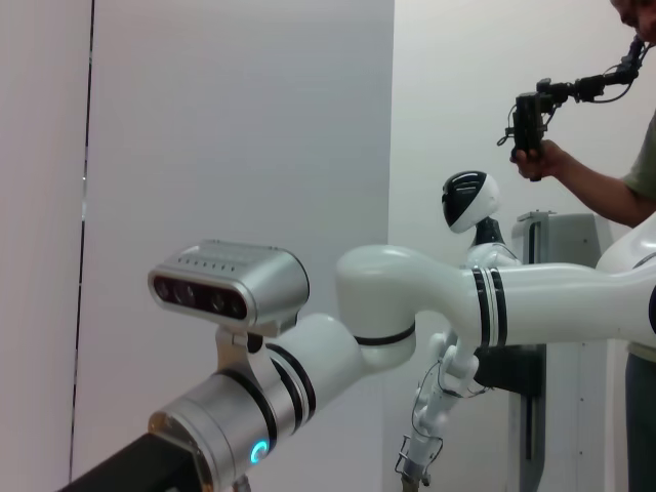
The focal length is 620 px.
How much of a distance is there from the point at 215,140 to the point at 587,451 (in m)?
1.601

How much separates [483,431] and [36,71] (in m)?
2.296

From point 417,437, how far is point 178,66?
1.462 m

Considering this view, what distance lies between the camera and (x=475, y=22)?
8.275 ft

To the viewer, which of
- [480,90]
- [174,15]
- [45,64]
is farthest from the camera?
[480,90]

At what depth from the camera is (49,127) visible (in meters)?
0.756

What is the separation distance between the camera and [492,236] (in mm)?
2075

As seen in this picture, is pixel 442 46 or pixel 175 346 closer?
pixel 175 346

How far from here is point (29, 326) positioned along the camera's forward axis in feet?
2.369

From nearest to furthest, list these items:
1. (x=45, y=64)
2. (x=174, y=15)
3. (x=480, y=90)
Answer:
(x=45, y=64)
(x=174, y=15)
(x=480, y=90)

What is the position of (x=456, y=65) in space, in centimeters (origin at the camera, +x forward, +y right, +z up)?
(251.8, 54.4, 73.7)

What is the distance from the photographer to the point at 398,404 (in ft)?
8.197

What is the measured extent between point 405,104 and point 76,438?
6.592 ft

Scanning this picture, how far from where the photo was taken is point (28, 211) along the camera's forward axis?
0.716 meters

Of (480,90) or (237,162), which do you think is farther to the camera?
(480,90)

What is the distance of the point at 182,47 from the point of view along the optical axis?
83.5cm

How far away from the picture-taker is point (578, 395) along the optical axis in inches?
74.66

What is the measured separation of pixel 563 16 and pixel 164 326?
231.8 cm

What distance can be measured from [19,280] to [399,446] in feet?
6.684

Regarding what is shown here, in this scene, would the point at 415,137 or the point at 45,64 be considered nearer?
the point at 45,64

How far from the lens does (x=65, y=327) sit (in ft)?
2.627

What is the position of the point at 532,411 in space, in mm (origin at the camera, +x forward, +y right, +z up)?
(1948, 655, -505)

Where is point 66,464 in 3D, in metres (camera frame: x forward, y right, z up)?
(0.812, -0.328, -0.279)
